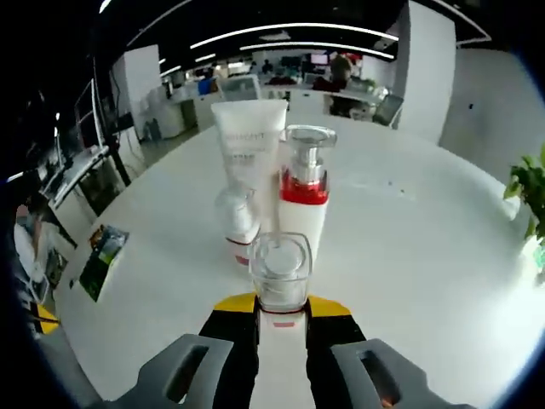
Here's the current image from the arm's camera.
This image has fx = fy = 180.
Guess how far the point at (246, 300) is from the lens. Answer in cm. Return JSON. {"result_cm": 9.2}
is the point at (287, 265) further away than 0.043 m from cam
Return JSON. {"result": true}
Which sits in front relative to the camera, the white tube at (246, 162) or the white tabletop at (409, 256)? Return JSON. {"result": "white tube"}
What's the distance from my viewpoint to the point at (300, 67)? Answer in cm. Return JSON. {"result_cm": 351.4}
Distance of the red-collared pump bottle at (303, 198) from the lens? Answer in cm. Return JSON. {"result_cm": 12.8}
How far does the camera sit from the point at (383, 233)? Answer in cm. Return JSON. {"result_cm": 25.9}
